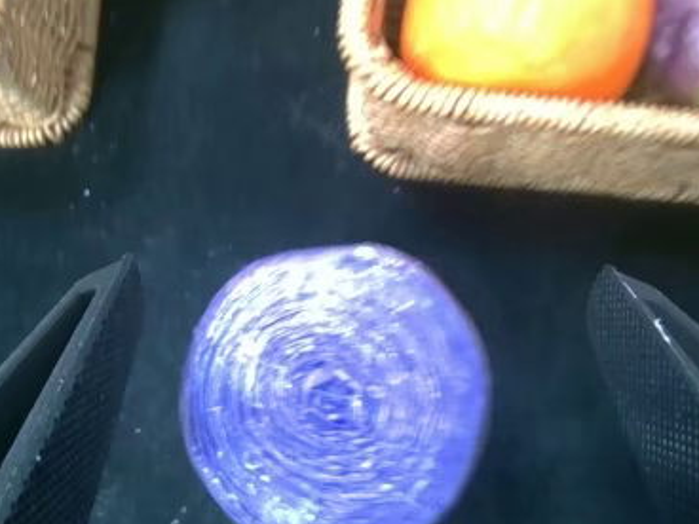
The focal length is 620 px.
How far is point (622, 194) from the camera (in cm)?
23.0
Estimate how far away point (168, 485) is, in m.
0.23
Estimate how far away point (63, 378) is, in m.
0.09
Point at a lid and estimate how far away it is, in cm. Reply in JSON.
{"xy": [333, 401], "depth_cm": 12.0}
